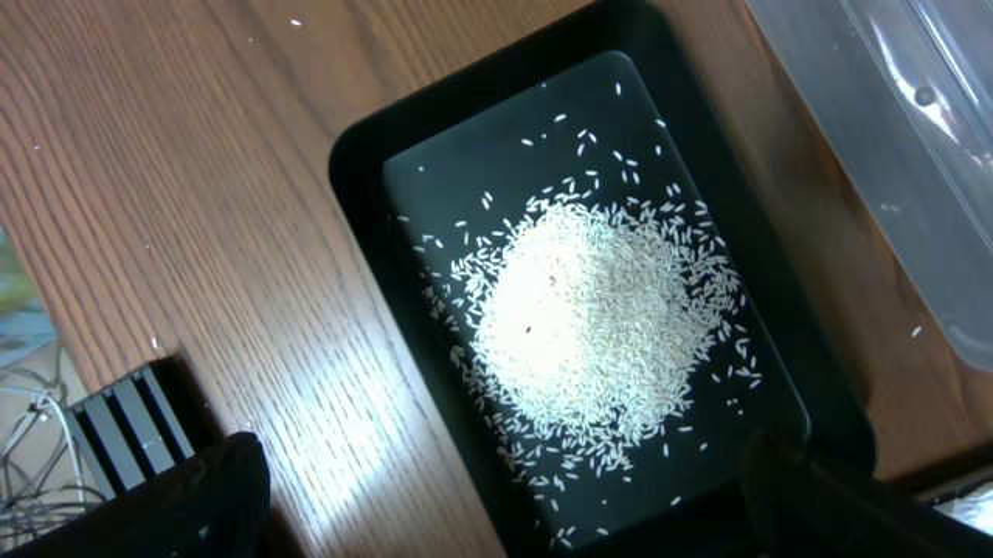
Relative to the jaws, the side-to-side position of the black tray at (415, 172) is 4.9cm left.
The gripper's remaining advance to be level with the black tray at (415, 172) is 21.4cm.
